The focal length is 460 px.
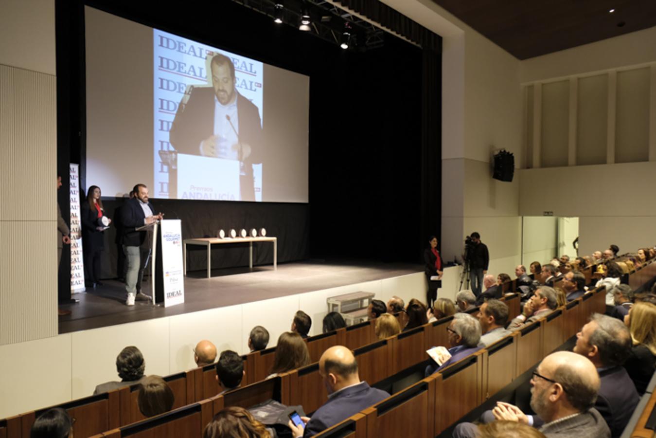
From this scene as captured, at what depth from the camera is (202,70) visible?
8078mm

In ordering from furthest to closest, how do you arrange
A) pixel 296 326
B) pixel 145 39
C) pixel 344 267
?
pixel 344 267, pixel 145 39, pixel 296 326

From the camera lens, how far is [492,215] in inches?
400

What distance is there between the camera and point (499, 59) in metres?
10.4

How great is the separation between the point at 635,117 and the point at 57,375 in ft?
37.4

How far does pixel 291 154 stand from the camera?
33.0ft

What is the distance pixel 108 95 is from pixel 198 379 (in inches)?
221

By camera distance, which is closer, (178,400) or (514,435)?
(514,435)

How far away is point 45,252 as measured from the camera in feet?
12.8

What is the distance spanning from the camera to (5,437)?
2.20 m

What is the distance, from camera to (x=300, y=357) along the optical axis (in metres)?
2.82

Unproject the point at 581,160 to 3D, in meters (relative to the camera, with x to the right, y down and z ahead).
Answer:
(5.92, -1.35, 10.73)

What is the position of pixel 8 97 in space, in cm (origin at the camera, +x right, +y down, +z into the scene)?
(-256, -97, 368)

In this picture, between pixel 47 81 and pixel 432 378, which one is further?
pixel 47 81

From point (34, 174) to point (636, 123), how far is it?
36.5ft

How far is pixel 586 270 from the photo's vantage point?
21.1 feet

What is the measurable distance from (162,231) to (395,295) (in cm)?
399

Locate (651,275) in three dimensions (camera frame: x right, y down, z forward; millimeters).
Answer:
(4665, 817, 6641)

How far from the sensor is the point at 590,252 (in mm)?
10281

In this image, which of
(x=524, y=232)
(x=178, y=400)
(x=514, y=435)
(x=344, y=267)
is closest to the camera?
(x=514, y=435)

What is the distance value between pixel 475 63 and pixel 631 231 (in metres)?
4.86

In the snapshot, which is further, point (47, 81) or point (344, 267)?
point (344, 267)

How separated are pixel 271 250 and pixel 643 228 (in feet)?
25.6
